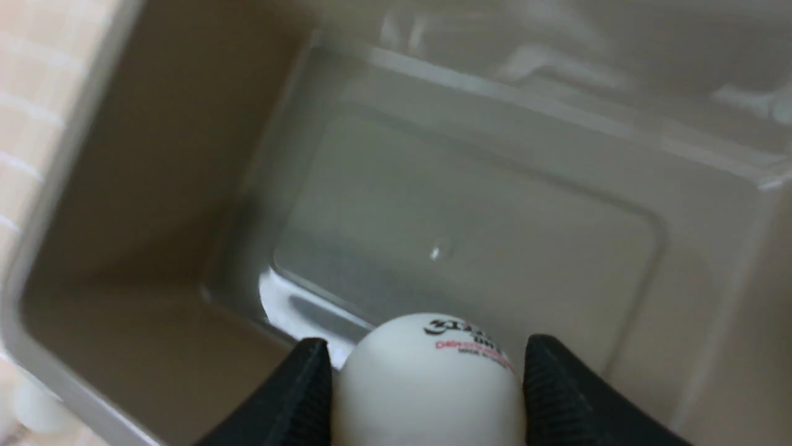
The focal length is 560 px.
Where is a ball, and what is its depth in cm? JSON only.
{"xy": [427, 391], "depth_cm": 9.5}
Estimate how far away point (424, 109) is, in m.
0.276
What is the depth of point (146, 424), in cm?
20.1
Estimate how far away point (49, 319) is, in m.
0.238
